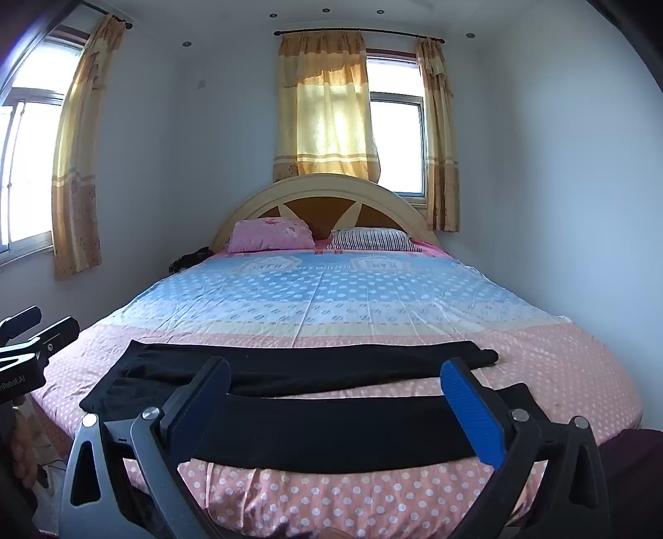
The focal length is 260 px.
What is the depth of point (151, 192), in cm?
169.3
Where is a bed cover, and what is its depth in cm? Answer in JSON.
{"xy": [274, 298], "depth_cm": 85.8}
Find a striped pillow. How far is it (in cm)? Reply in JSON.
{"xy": [357, 238], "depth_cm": 174.5}
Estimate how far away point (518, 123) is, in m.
1.307
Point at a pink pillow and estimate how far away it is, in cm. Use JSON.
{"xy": [265, 232], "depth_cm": 162.7}
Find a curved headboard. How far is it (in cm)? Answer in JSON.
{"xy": [360, 202], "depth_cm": 194.6}
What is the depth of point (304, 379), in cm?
43.4
